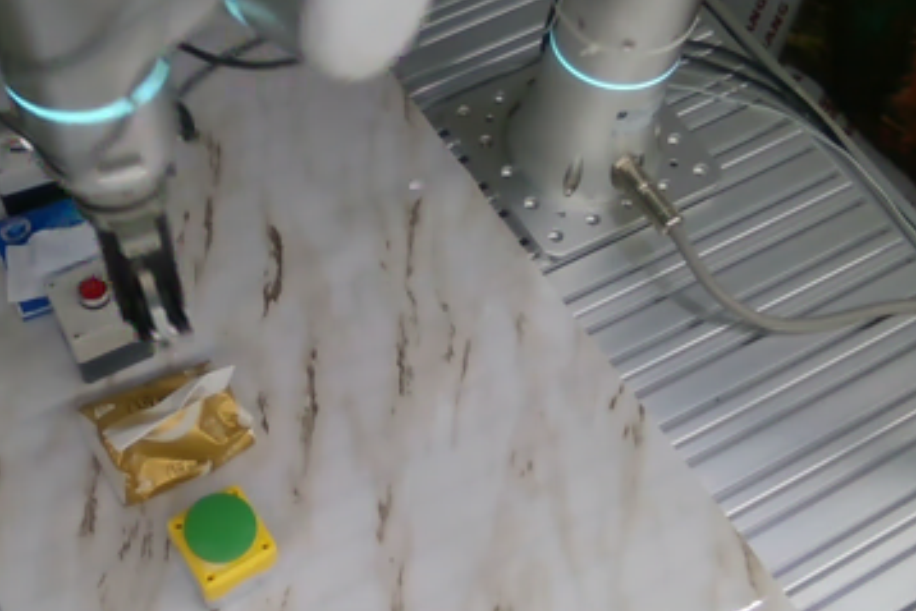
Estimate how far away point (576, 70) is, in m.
1.095
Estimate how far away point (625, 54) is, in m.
1.055
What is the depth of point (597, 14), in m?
1.031
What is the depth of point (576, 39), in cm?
106.9
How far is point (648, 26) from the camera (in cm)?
102.5
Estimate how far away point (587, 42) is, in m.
1.062
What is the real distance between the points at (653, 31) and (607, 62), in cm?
5.1
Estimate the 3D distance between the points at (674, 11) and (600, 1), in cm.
6.4
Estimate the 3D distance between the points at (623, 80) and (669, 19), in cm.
7.7
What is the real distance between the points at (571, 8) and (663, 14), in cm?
8.3
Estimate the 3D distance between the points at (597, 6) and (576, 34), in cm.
4.3
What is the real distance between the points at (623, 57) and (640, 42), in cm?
2.3
